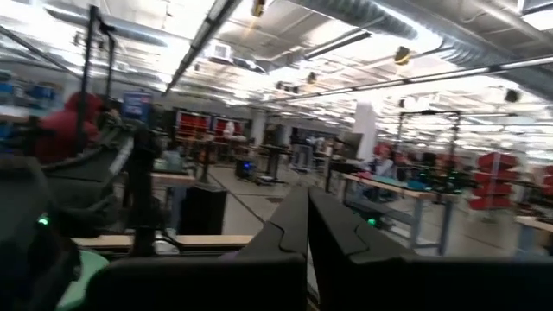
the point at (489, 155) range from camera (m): 5.0
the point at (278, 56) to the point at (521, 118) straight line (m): 4.3
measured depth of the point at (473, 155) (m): 5.0
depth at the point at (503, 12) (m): 2.7
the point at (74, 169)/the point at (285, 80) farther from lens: point at (285, 80)
